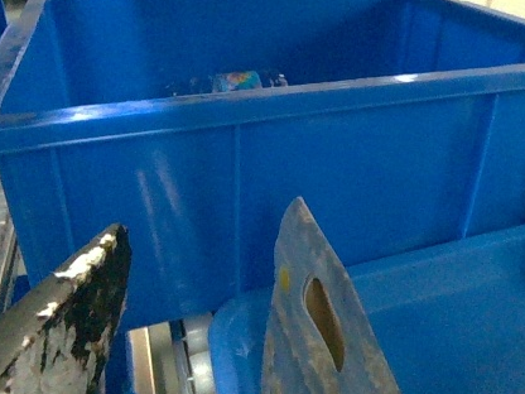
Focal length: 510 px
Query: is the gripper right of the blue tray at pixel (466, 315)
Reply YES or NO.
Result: NO.
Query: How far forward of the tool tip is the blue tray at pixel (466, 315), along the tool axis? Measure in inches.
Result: 7.2 inches.
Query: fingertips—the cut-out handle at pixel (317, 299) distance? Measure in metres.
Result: 0.130 metres.
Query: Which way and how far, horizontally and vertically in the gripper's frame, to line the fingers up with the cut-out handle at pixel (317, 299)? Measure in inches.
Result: 0.1 inches left, 4.2 inches down.
